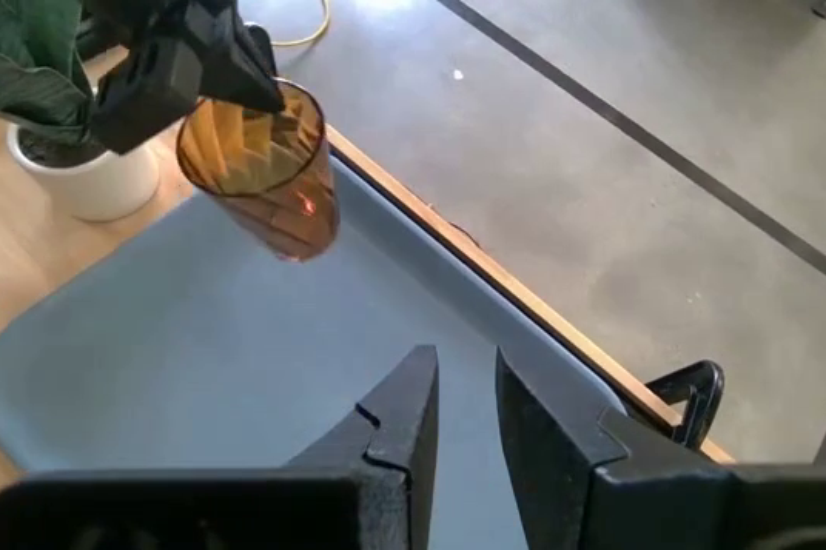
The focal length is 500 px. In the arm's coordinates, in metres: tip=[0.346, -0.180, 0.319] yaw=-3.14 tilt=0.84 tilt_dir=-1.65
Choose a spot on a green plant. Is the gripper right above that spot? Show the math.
Green plant: at (16, 93)
Going straight down, the gripper lands at: (399, 489)
Gap right in the picture ≈ -0.269 m
Gap up in the picture ≈ 0.223 m
Picture right, in the arm's axes = (cos(yaw), sin(yaw)) = (cos(-3.14), sin(-3.14)) = (-1.000, -0.002)
Picture up, in the arm's axes = (-sin(yaw), cos(yaw)) = (0.002, -1.000)
Move = gap right × picture right + gap up × picture up = -0.269 × (-1.000, -0.002) + 0.223 × (0.002, -1.000) = (0.269, -0.222) m
Goal = tip + move = (0.346, -0.180) + (0.269, -0.222) = (0.615, -0.402) m
Distance to move = √(0.269² + (-0.222)²) = 0.349 m
Lined up (within 0.02 m)? 0.349 ≥ 0.02, so no
